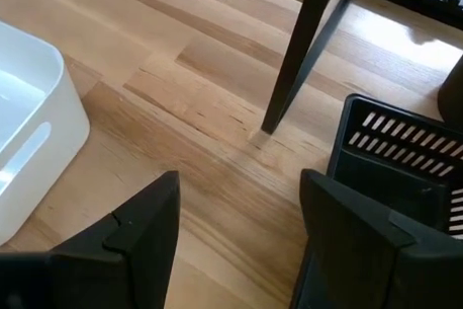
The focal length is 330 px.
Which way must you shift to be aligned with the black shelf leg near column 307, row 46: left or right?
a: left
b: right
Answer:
b
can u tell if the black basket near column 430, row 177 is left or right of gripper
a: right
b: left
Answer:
a
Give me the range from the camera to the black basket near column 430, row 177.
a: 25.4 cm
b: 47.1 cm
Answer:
a
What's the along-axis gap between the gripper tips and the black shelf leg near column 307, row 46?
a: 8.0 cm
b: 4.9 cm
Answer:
a
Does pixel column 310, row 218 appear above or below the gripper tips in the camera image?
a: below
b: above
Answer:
a
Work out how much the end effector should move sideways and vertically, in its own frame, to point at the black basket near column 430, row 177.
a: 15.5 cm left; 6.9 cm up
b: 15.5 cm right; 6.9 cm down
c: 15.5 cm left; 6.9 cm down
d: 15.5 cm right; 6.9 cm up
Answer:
b
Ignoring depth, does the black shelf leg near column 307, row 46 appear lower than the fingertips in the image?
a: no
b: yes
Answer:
a
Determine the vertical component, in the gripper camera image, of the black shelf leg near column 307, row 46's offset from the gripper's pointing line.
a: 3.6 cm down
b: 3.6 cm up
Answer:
b
